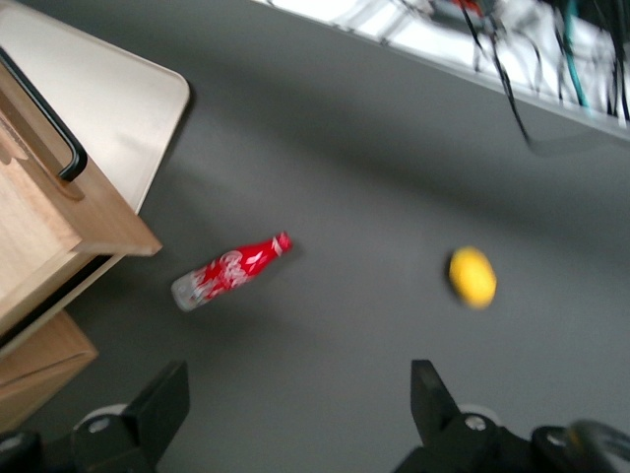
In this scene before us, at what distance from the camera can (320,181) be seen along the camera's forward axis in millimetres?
601

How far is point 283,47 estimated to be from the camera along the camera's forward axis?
608 millimetres

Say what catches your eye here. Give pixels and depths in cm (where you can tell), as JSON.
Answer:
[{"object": "handle", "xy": [56, 123]}, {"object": "red bottle", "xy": [227, 271], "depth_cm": 56.4}]

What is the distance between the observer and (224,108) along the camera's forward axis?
612mm

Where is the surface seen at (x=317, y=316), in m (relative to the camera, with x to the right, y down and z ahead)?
(-0.003, 0.125, 0.598)

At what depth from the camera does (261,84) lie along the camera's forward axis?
60.9cm

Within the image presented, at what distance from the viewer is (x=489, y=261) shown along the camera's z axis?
22.96 inches

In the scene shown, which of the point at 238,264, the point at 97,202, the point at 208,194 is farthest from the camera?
the point at 208,194

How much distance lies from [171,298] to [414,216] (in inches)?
16.14

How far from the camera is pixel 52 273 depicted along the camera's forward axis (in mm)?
297

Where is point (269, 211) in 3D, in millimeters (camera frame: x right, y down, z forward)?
(-80, -41, 605)

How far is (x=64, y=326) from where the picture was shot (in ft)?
1.973

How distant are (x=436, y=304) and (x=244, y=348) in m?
0.310

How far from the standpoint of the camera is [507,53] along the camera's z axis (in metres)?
0.582

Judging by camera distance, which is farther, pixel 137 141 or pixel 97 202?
pixel 137 141

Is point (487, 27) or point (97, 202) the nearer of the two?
point (97, 202)

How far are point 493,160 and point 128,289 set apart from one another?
618 millimetres

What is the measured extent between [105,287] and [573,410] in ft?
2.502
